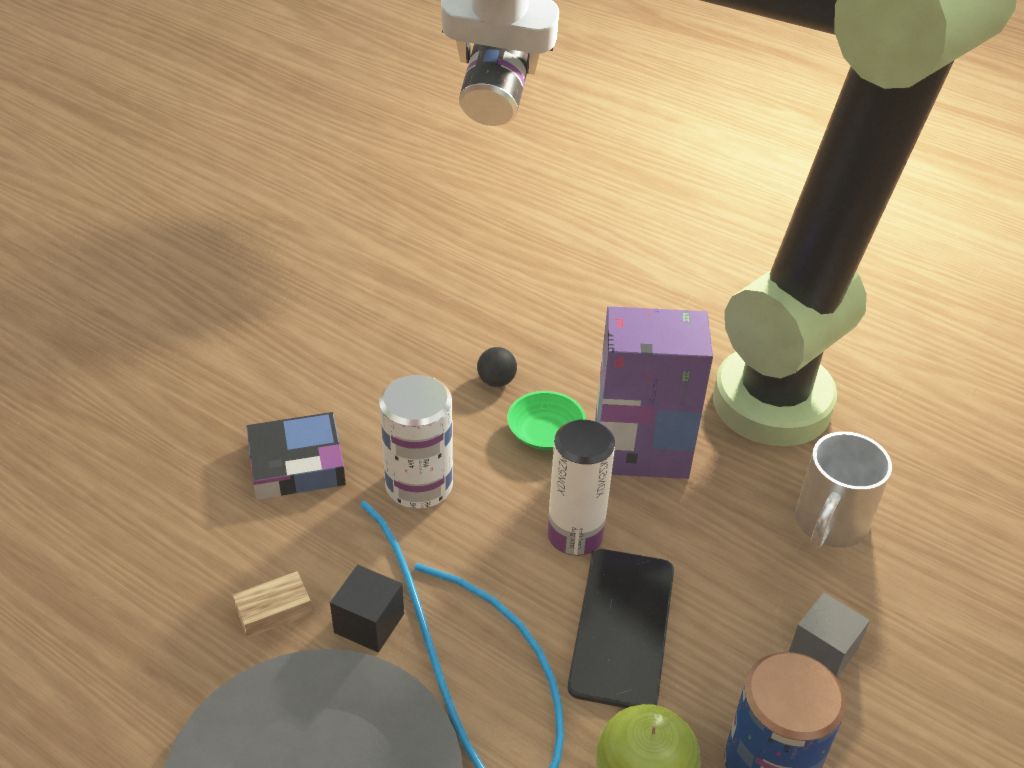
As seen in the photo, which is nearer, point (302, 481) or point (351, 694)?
point (351, 694)

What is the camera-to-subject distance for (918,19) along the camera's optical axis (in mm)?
848

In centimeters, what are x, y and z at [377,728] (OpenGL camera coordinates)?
(-10.9, -28.0, -94.8)

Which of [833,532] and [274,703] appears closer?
[274,703]

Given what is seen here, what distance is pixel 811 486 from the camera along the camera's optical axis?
3.545 feet

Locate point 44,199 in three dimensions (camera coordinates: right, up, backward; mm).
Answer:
(-591, 233, -1473)

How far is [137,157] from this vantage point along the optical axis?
60.92 inches

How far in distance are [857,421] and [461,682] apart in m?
0.517

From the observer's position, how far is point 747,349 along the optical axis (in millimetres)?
1147

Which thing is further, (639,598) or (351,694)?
(639,598)

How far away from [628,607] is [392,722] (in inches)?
9.14

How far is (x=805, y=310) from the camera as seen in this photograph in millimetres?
1089

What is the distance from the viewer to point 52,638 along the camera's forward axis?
100.7 centimetres

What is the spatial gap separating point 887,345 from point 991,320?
5.53 inches

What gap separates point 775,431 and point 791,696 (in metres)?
0.370

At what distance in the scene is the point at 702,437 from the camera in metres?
1.202

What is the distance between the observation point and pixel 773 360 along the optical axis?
3.699 feet
